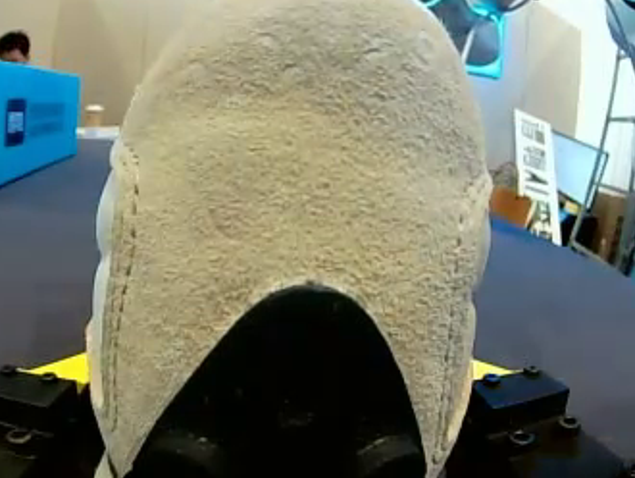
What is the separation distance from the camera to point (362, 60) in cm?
6.3

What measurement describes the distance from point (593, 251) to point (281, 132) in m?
2.746

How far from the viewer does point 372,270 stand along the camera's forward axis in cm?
6.4

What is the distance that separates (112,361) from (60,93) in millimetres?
601

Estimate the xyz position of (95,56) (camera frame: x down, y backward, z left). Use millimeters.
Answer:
(-1098, -2041, 1351)

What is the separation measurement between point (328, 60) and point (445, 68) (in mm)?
24

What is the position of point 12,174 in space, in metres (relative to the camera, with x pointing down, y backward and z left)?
(-0.067, -0.374, 0.354)

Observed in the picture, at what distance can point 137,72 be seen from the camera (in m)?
2.085

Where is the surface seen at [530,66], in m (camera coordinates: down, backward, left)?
(-1.055, -2.204, -1.408)

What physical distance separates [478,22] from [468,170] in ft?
2.136

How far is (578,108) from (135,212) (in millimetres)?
3320

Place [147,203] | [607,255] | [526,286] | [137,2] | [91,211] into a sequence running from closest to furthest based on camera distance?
[147,203], [526,286], [91,211], [137,2], [607,255]

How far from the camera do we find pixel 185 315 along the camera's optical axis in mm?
60

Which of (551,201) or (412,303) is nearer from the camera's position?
(412,303)

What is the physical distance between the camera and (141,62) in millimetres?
2073

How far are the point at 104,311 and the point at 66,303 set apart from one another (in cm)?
15.0

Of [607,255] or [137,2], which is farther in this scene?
[607,255]

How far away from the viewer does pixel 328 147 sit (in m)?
0.063

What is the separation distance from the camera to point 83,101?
2.086 meters

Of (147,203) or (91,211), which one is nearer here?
(147,203)

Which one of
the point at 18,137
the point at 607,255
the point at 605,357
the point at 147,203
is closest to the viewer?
the point at 147,203

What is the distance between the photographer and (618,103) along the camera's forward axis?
6.411 feet

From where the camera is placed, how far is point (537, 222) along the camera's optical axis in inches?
80.24
